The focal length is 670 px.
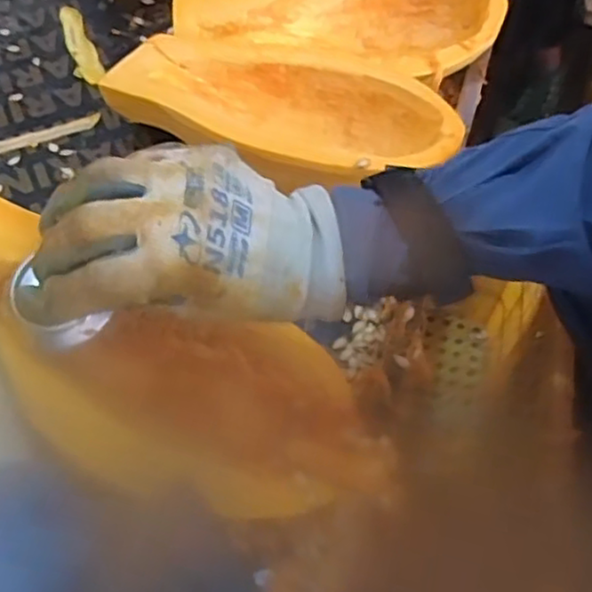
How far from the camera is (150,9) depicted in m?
0.749

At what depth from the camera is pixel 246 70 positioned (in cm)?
60.7

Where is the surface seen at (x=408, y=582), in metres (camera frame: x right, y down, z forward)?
(0.126, 0.321, 0.747)

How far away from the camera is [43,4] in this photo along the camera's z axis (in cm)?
76.6

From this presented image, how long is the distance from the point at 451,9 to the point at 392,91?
177 millimetres

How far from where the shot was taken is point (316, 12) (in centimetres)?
67.8

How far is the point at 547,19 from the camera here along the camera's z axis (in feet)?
3.159

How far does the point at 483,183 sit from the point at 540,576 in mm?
569

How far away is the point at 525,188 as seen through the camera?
31.1cm

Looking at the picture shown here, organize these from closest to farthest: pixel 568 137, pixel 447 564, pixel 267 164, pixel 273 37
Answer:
pixel 568 137, pixel 267 164, pixel 273 37, pixel 447 564

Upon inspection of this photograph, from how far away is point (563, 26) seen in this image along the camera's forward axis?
97.6 centimetres

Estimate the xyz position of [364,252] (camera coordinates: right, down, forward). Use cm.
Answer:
(3.4, -2.2, 33.1)

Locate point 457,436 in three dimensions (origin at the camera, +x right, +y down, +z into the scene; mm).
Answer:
(197, 171, 814)

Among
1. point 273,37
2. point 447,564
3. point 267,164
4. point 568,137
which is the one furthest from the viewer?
point 447,564

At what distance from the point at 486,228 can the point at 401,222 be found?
1.59 inches

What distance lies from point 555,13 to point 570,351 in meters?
0.637

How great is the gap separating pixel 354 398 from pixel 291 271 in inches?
7.53

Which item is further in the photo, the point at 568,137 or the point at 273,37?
the point at 273,37

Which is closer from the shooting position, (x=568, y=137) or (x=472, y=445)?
(x=568, y=137)

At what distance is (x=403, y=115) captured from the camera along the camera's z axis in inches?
22.68

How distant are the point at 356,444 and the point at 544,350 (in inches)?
9.30

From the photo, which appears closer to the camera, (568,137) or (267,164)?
(568,137)

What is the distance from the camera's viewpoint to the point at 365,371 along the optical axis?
0.493m
